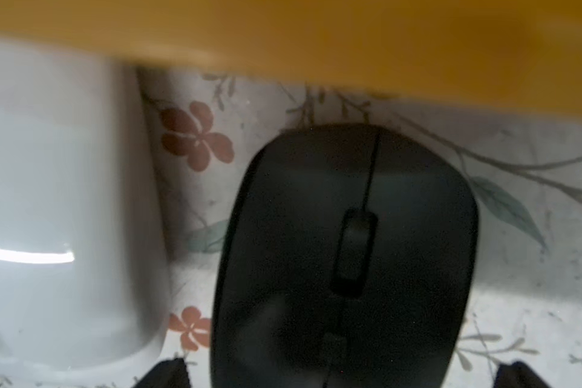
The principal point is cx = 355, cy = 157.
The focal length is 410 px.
What move, in centimetres along the camera axes (x right, y down, z forward), would bring the gripper's fingertips exactly to the black mouse?
(0.0, -2.9, -0.6)
